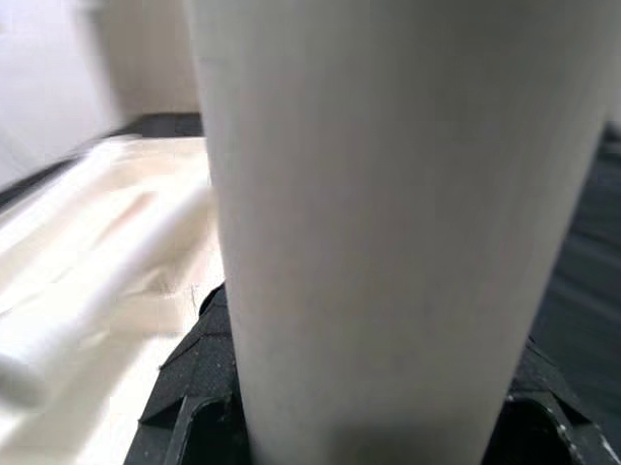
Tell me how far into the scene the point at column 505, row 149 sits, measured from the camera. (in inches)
roughly 1.7 in
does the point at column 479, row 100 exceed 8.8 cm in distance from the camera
no
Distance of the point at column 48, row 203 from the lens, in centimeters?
roughly 34.4 cm
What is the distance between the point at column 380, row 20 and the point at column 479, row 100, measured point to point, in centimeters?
roughly 1.3 cm
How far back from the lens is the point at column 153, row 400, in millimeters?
roughly 61 mm
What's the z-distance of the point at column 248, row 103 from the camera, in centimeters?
roughly 4.5 cm
